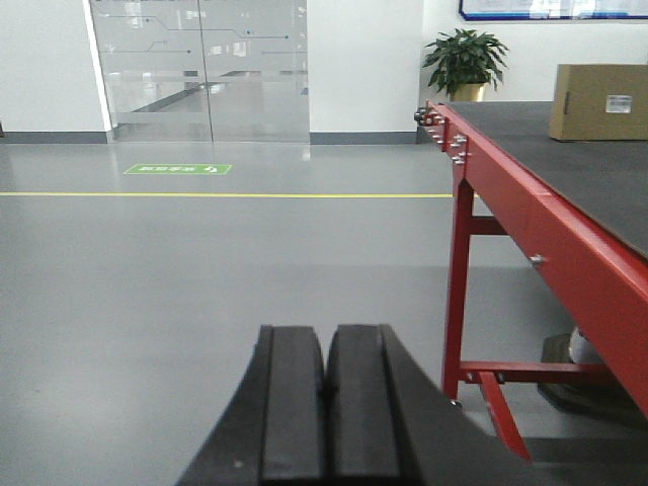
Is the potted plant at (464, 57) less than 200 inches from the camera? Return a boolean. True
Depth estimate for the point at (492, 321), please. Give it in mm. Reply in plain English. The point at (492, 321) has a depth from the camera of 1773 millimetres.
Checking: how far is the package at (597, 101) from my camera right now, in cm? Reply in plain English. The package at (597, 101) lies at roughly 100.1 centimetres from the camera.
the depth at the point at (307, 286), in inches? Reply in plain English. From the viewpoint of this photo, the point at (307, 286) is 79.2 inches away.
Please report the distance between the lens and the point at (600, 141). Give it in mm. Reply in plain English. The camera is separated from the point at (600, 141) by 1019 millimetres.
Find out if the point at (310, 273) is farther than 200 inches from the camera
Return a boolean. False
